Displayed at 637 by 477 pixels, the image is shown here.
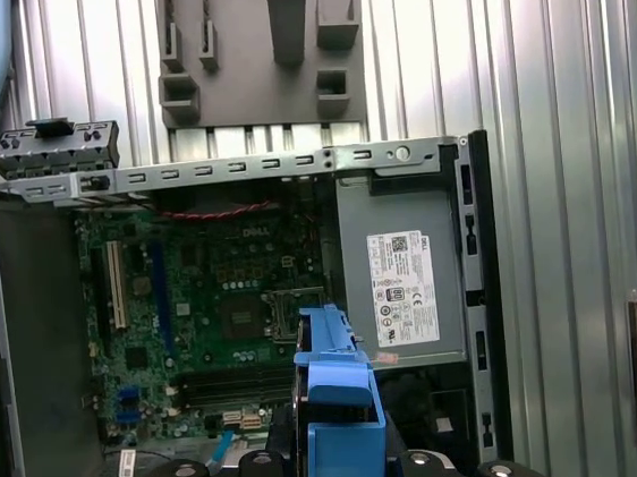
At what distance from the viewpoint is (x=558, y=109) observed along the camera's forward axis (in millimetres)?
480

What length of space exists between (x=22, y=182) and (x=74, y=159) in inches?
2.05

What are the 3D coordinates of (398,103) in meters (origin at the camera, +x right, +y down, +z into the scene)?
(0.083, -0.140, 0.474)

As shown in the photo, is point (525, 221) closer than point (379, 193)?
No

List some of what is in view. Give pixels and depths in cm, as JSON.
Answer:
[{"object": "power supply", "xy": [401, 272], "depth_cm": 31.0}, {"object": "blue rails", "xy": [339, 431], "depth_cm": 11.5}]

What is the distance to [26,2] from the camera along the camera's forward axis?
46.0 cm

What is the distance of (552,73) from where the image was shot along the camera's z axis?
1.576ft

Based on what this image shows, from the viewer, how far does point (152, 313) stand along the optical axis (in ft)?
1.449

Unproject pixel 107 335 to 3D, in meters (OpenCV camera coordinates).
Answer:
(-0.212, 0.098, 0.437)

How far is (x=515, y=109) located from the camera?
478 millimetres

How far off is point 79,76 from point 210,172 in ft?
0.911

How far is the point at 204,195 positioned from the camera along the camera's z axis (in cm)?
30.3

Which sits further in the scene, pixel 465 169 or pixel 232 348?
pixel 232 348

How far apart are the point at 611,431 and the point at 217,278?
0.449 m

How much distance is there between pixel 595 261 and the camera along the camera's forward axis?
1.571 feet

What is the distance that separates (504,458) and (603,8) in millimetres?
465

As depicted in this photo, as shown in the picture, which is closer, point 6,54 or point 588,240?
point 6,54

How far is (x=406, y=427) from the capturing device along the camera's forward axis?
446mm
